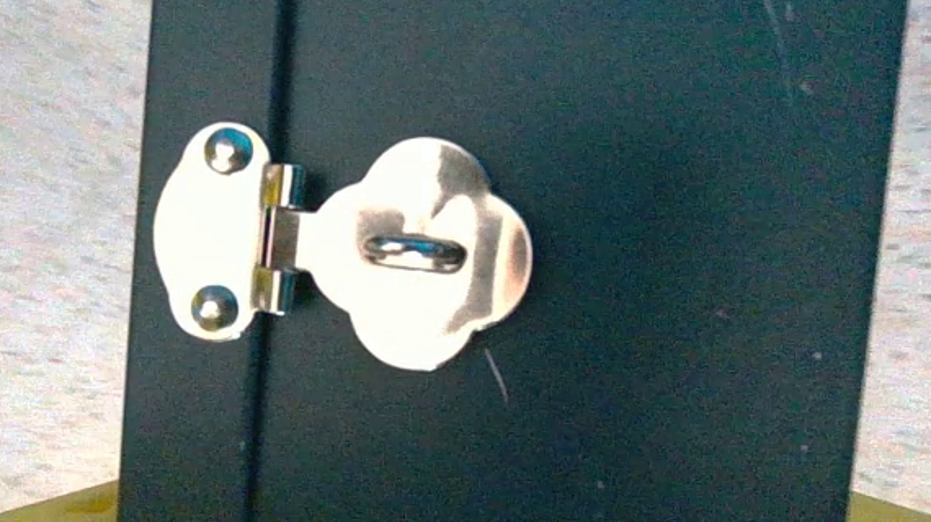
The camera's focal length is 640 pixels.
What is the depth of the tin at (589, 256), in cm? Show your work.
Real span ≈ 7.4 cm
Endpoints: (134, 256), (876, 256)
Span in the image = 876 - 134 = 742 px
Distance = focal length * real span / span in the image = 640 * 7.4 / 742 = 6.4 cm
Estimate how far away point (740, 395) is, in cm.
6.0
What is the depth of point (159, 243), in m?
0.07
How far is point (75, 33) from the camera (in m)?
0.25
